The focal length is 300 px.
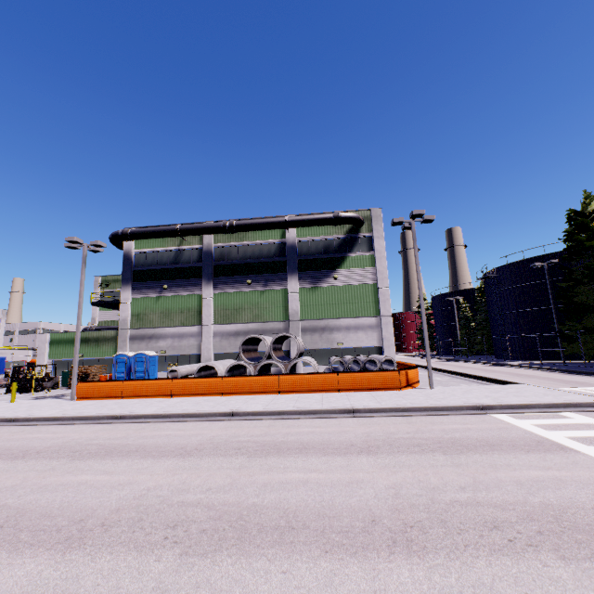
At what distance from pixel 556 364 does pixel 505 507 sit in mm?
31634

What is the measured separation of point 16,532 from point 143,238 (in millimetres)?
26553

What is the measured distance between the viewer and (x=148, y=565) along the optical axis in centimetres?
397

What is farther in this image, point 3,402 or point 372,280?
point 372,280

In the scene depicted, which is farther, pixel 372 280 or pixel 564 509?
pixel 372 280

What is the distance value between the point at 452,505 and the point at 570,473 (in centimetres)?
310

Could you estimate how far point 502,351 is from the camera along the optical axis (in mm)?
39031

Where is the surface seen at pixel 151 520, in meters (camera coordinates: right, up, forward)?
(-2.47, -3.80, 5.06)

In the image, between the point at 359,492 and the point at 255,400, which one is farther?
the point at 255,400

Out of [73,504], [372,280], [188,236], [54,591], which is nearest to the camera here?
[54,591]

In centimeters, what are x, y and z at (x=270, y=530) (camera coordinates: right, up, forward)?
(-41, -364, 463)

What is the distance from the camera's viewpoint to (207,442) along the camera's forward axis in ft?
30.5

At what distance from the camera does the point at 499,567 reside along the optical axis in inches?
145

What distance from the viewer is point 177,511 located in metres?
5.29

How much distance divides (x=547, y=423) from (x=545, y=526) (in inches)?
274

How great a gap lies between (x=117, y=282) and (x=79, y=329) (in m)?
31.3

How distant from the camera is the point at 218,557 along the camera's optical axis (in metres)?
4.07

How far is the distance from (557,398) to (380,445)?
369 inches

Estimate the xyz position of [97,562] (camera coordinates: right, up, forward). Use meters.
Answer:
(-2.73, -3.64, 4.07)

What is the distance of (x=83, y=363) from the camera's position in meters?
27.8

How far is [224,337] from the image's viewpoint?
26.9m

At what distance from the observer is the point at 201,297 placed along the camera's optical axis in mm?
27734

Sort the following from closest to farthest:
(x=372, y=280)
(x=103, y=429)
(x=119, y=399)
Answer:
(x=103, y=429)
(x=119, y=399)
(x=372, y=280)
